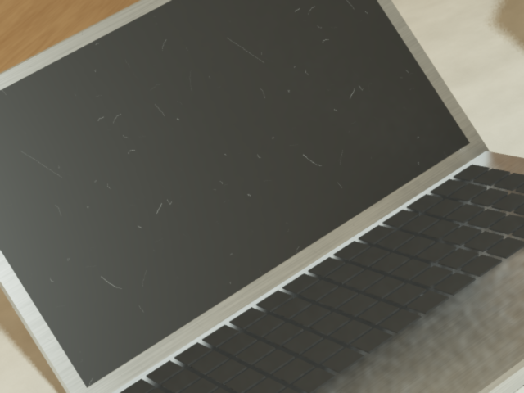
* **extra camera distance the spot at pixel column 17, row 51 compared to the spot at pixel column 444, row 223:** 45.6 centimetres
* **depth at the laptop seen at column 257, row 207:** 81.6 centimetres
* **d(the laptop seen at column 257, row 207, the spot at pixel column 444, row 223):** 10.8 centimetres
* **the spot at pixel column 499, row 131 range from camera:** 92.5 centimetres
